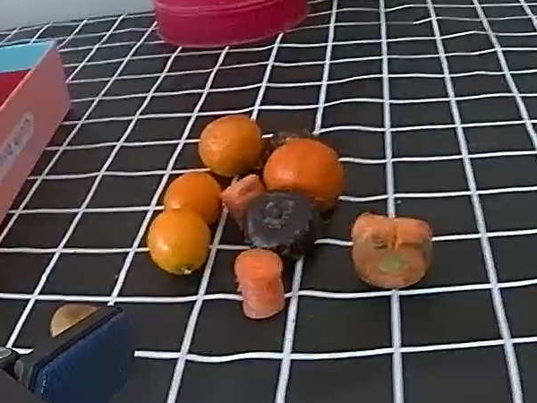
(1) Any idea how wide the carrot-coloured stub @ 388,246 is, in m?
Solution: 0.035 m
